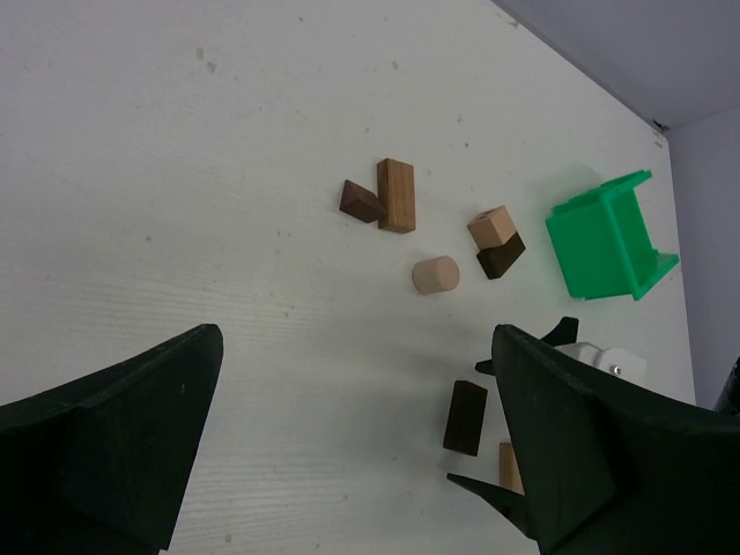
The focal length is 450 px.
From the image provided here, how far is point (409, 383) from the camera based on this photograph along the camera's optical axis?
37.5 cm

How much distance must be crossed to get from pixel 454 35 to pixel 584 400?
49.7 centimetres

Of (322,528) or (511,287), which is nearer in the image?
(322,528)

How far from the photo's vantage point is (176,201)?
283 millimetres

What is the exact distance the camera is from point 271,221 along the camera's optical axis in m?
0.32

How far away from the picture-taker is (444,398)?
40.1 cm

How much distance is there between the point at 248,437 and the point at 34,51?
0.26m

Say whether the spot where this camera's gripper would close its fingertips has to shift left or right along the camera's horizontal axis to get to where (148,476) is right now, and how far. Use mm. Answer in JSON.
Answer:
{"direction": "left", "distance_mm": 46}

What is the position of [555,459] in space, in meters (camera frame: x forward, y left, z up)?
(0.097, -0.038, -0.039)

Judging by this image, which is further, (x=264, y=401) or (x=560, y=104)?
(x=560, y=104)

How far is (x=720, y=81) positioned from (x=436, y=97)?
0.57 metres

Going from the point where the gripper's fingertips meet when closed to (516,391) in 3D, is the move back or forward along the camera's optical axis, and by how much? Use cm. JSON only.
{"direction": "back", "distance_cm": 2.6}

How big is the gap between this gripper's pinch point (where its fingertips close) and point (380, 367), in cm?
21.6

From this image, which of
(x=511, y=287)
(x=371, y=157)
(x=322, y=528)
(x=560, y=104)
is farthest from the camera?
(x=560, y=104)

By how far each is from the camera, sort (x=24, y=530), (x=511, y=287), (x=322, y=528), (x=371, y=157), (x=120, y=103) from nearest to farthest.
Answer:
1. (x=24, y=530)
2. (x=120, y=103)
3. (x=322, y=528)
4. (x=371, y=157)
5. (x=511, y=287)

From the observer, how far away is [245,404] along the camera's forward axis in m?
0.29

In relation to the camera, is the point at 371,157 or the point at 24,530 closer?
the point at 24,530

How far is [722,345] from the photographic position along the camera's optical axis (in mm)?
716

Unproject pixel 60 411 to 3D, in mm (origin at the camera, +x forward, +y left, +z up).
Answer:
(79, 56, -23)

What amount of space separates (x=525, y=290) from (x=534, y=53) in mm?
323

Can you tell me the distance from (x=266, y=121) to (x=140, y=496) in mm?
285

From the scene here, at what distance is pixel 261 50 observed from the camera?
0.34m

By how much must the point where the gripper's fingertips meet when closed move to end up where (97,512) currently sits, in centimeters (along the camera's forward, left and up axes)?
(-6.2, 4.6, -2.1)

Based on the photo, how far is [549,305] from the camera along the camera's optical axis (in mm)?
513

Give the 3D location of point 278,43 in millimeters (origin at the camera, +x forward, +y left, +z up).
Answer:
(347, 77, 185)

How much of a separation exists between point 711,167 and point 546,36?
0.41m

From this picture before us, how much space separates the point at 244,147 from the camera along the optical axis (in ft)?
1.04
